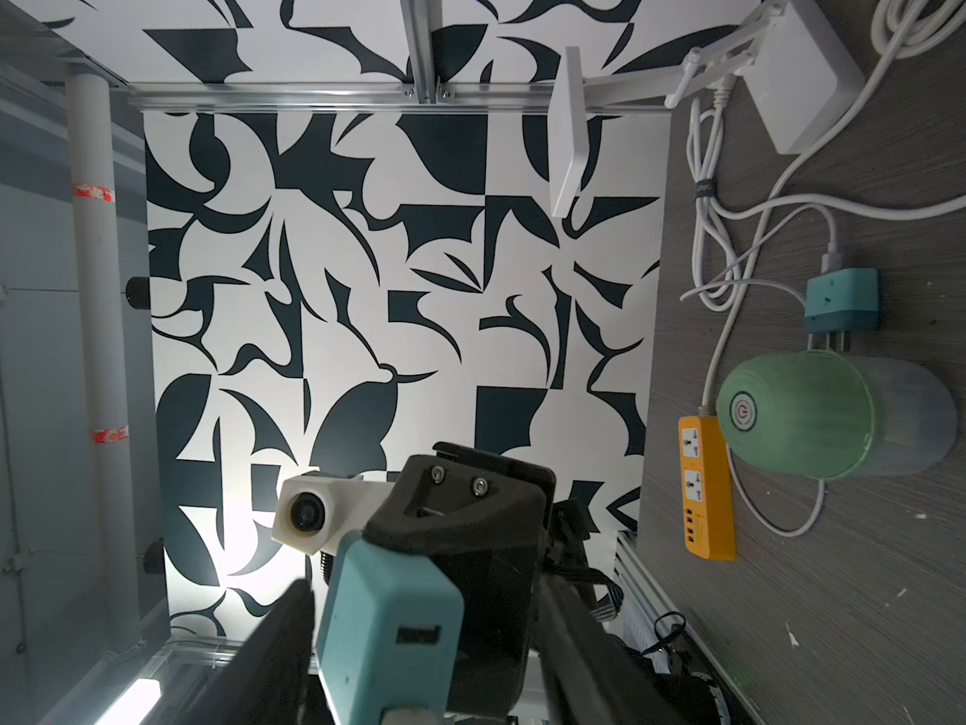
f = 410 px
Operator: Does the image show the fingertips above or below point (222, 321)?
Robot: below
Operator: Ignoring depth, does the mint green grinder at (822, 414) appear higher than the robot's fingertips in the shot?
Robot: yes
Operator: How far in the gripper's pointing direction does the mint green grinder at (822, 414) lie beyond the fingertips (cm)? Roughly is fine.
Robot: 17
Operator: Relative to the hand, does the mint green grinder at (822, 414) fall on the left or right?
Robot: right
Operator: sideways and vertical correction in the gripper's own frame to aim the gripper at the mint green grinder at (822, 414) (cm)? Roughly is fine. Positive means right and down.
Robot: [26, 6]
